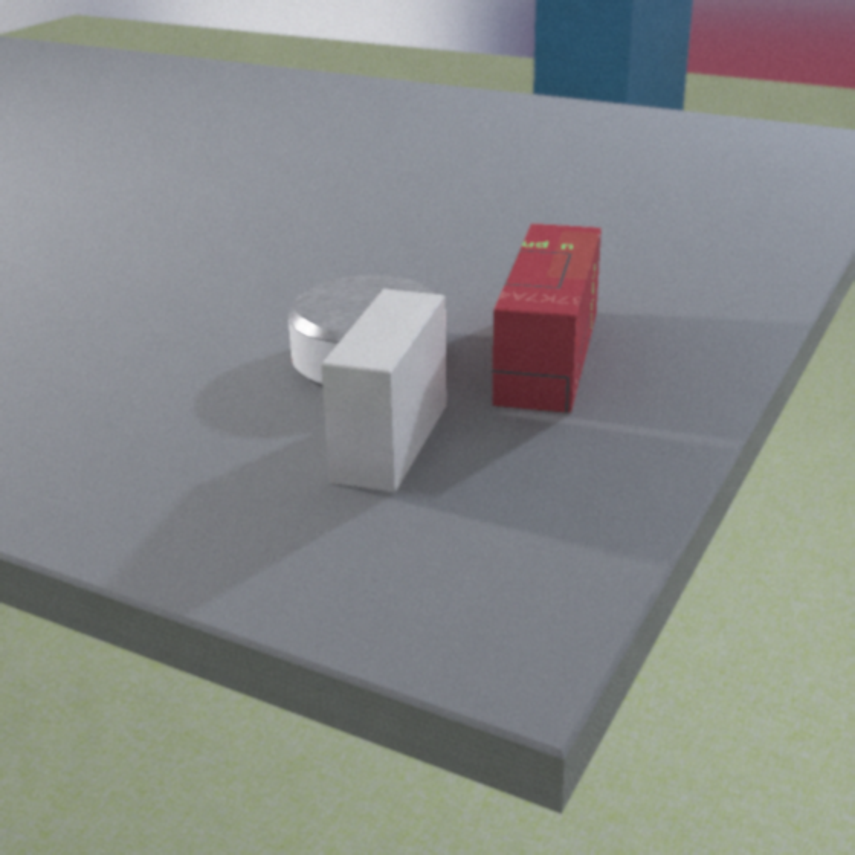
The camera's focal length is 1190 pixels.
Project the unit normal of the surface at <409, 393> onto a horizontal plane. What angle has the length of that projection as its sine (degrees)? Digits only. 90
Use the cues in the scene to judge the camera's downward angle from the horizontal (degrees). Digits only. 30
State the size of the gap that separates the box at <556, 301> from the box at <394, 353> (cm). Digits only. 2.4
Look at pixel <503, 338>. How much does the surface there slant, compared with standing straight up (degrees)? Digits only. 0
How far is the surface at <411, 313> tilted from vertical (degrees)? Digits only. 90
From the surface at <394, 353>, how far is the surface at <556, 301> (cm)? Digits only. 10.6
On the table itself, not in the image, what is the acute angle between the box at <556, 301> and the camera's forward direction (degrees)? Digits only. 13
